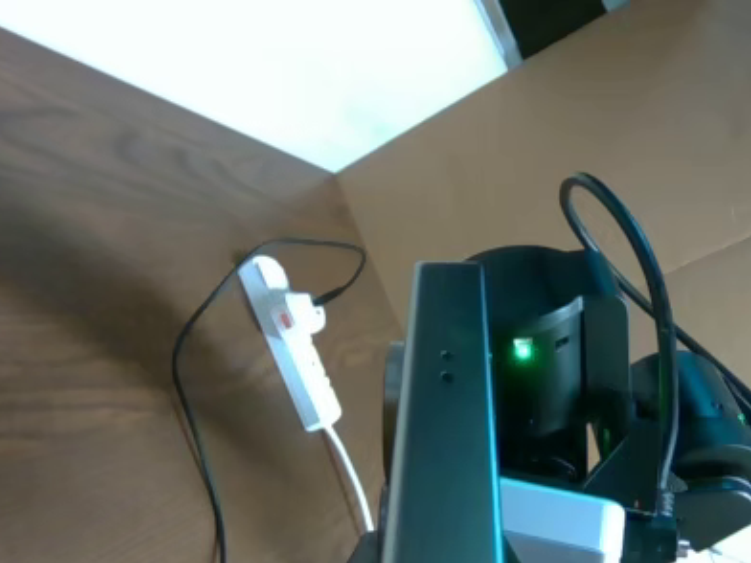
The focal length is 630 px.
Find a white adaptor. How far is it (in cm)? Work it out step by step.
Pixel: (290, 318)
Edges: (264, 257), (336, 420)
Span in pixels = sqrt((336 - 264)^2 + (420 - 257)^2) = 178 px
True span ≈ 20.6 cm
Depth = focal length * true span / span in pixels = 630 * 20.6 / 178 = 72.9 cm
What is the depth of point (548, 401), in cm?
24.2
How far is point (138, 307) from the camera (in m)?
0.535
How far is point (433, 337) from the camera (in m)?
0.101
